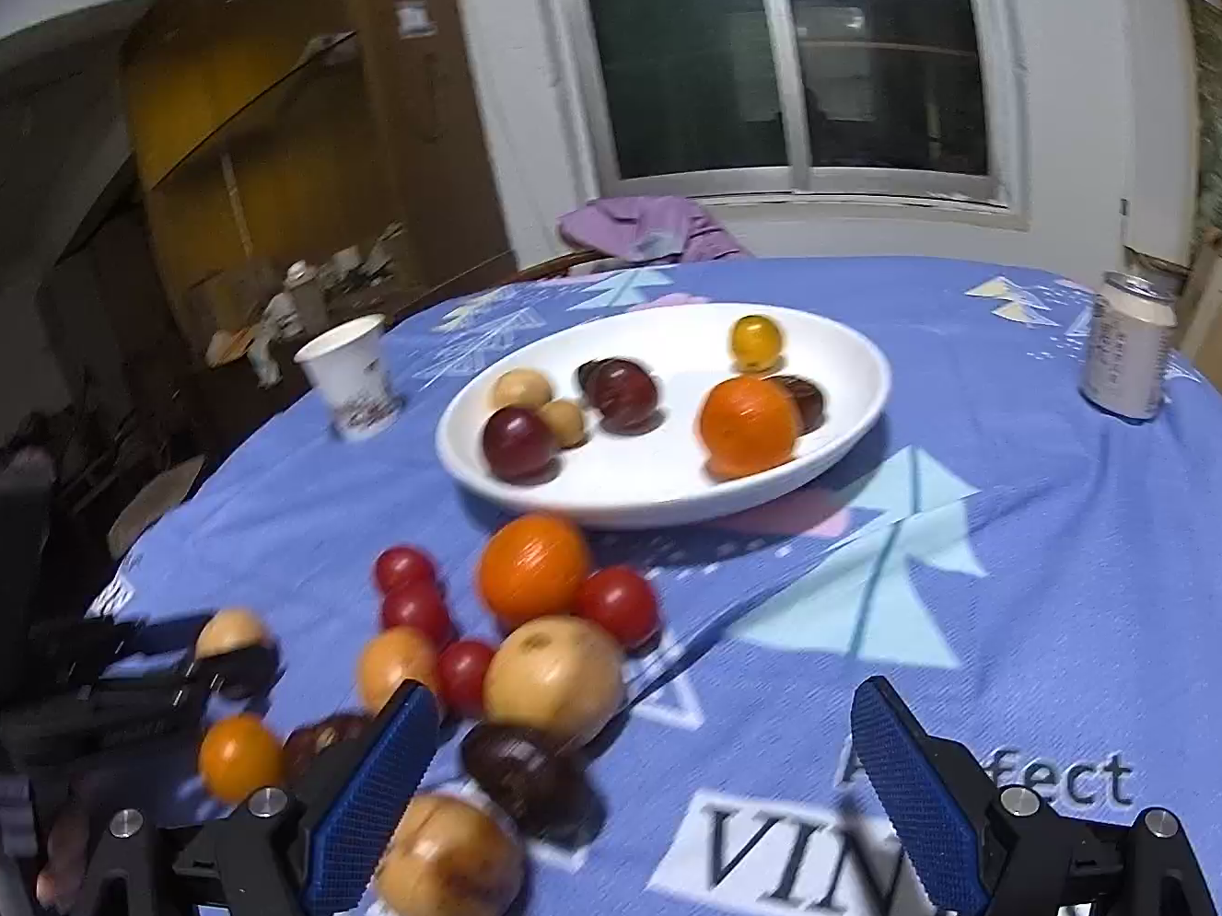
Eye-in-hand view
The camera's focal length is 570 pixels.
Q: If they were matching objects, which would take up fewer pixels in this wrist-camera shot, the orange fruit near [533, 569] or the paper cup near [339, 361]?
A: the paper cup
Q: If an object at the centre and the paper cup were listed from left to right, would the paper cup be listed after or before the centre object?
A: before
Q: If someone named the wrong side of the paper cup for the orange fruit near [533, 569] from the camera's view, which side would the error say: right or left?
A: left
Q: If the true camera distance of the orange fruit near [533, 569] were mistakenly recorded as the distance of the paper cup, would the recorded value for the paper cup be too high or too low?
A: too low
